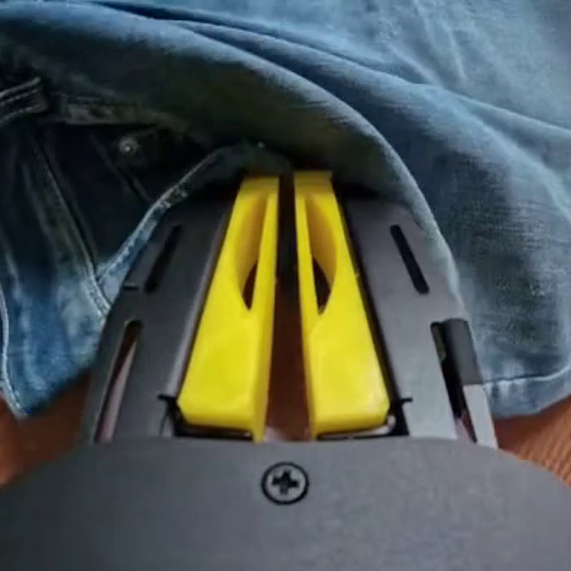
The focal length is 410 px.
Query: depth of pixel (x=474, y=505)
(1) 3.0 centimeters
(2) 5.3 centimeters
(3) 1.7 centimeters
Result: (2)
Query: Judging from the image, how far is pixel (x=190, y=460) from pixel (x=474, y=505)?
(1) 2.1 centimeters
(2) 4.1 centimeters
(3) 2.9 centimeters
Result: (2)
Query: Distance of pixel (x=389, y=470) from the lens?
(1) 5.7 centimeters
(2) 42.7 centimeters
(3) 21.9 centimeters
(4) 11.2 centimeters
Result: (1)
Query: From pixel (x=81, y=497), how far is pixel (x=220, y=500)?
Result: 2.0 centimeters
